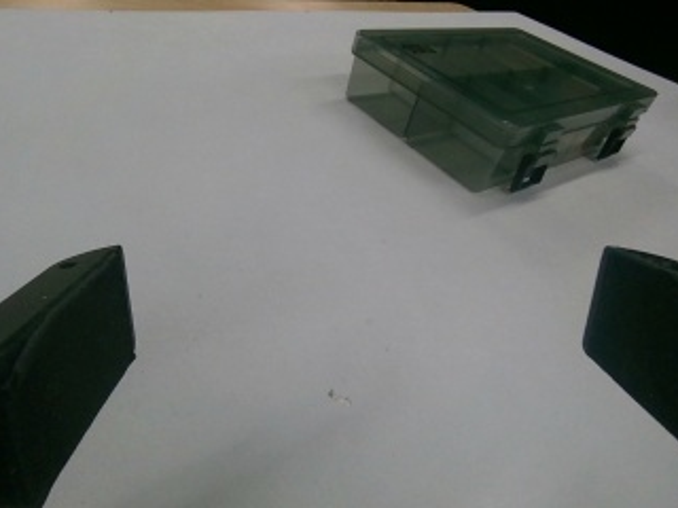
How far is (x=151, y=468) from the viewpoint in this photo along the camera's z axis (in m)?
0.12

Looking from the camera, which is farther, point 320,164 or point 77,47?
point 77,47

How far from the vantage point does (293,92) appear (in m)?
0.32

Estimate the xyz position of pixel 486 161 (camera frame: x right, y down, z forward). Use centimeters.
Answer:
(8.2, -5.2, 26.3)

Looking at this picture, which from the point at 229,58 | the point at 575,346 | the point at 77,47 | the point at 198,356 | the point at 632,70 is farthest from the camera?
the point at 632,70

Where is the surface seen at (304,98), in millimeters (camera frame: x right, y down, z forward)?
(-25, -109, 320)

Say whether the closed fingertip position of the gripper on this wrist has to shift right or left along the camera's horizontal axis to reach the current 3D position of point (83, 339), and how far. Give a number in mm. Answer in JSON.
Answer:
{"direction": "left", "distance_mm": 44}

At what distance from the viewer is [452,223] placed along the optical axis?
0.25m

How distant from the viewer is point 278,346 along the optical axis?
0.543ft

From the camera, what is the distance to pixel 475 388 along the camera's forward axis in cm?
17.3

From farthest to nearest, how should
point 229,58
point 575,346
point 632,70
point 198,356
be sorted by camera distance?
point 632,70, point 229,58, point 575,346, point 198,356

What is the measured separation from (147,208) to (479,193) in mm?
188

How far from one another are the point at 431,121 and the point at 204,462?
9.01 inches

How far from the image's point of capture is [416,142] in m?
0.30

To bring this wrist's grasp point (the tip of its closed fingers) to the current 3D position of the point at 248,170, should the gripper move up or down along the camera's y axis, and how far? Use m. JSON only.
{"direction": "up", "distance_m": 0.047}

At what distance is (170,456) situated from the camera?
12.8 centimetres

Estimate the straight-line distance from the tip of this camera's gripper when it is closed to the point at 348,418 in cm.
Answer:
6.5

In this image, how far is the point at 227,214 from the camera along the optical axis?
0.21 m

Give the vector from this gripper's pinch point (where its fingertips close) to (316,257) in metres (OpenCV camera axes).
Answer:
(-0.013, -0.001, 0.093)

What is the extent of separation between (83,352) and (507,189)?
27.0cm

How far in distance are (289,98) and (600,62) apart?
474 mm

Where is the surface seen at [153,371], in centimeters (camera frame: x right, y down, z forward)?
(-6.0, 3.8, 14.6)

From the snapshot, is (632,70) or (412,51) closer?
(412,51)

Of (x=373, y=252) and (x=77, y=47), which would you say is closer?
(x=373, y=252)

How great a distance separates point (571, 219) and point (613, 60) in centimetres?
46.0

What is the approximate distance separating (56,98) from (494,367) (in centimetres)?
26.5

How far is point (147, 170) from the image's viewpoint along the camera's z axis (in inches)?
8.71
